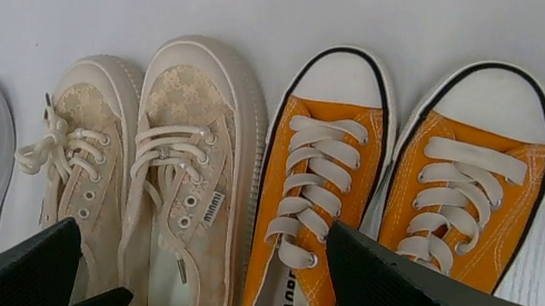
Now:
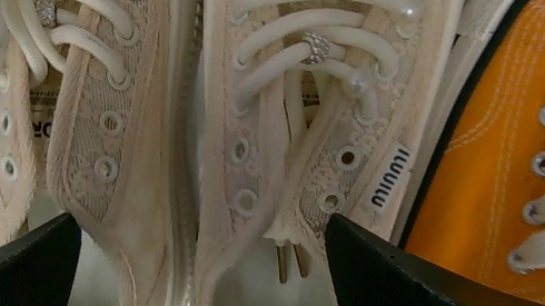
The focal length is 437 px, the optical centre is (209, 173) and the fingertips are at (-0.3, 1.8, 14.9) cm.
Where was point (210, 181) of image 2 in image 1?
[124, 213]
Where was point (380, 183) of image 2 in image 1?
[207, 210]
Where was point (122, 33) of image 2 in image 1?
[98, 159]
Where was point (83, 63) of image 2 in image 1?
[78, 171]
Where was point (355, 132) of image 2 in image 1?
[191, 188]
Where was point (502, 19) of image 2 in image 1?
[272, 133]
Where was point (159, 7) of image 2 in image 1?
[116, 147]
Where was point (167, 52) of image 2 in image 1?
[122, 167]
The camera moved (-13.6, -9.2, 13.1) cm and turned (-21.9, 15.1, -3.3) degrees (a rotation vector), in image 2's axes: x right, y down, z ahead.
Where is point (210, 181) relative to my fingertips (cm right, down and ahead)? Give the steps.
Match in image 1: (124, 213)
Lens distortion: small
Corrected for the turn = (124, 213) rotated by (21.9, -15.1, 3.3) degrees = (-11, 27)
Parallax in x = -11 - 210 = -221 px
Pixels from centre = -11 - 209 = -220 px
Depth = (focal length * move right - pixels from centre * move ahead) / parallax = (437 * (-13.6) - (-220) * 13.1) / (-221) = (-5943.2 - (-2882)) / (-221) = -3061.2 / (-221) = 13.9 cm
Right of the camera = (x - centre x) * depth / focal length = (210 - 209) * 13.9 / 437 = 0.0 cm
Down from the camera = (y - centre y) * depth / focal length = (181 - 173) * 13.9 / 437 = 0.3 cm
From the fingertips = (right, down, depth) - fingertips = (0.0, 0.3, 13.9) - (-0.3, 1.8, 14.9) = (0.3, -1.5, -1.0) cm
Would the fingertips close on that exact spot? no
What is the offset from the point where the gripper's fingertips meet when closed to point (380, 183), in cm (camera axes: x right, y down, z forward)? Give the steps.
Match in image 1: (207, 210)
Lens distortion: small
Corrected for the turn = (207, 210) rotated by (21.9, -15.1, 3.3) degrees = (88, 32)
Parallax in x = 88 - 380 = -292 px
Pixels from centre = 88 - 209 = -121 px
Depth = (focal length * move right - pixels from centre * move ahead) / parallax = (437 * (-13.6) - (-121) * 13.1) / (-292) = (-5943.2 - (-1585.1)) / (-292) = -4358.1 / (-292) = 14.9 cm
Right of the camera = (x - centre x) * depth / focal length = (380 - 209) * 14.9 / 437 = 5.8 cm
Down from the camera = (y - centre y) * depth / focal length = (183 - 173) * 14.9 / 437 = 0.3 cm
From the fingertips = (right, down, depth) - fingertips = (5.8, 0.3, 14.9) - (-0.3, 1.8, 14.9) = (6.1, -1.5, 0.0) cm
Would the fingertips close on that exact spot? no
